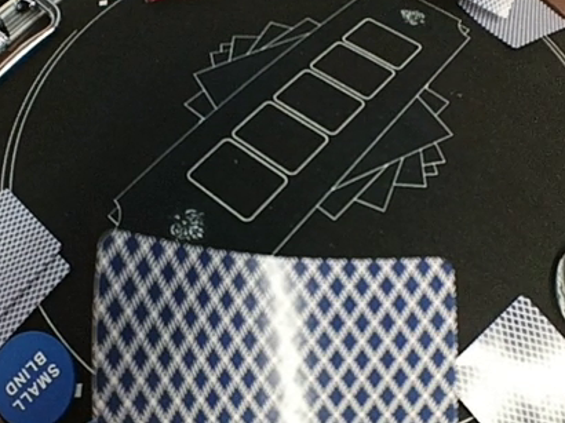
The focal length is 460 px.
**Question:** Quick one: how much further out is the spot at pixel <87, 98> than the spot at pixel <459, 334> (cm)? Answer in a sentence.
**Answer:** The depth offset of the spot at pixel <87, 98> relative to the spot at pixel <459, 334> is 8 cm.

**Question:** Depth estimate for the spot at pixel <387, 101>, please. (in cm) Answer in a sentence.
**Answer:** In camera coordinates, the spot at pixel <387, 101> has a depth of 27 cm.

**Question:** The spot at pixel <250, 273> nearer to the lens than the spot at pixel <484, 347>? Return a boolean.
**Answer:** true

